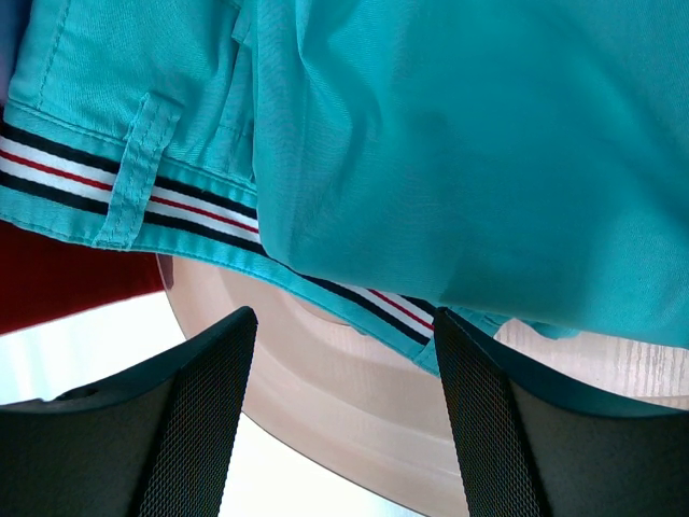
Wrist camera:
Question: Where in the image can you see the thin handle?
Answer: Can't see any thin handle.

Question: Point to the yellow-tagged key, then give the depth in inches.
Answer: Can't see any yellow-tagged key.

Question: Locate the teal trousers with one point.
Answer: 452,140

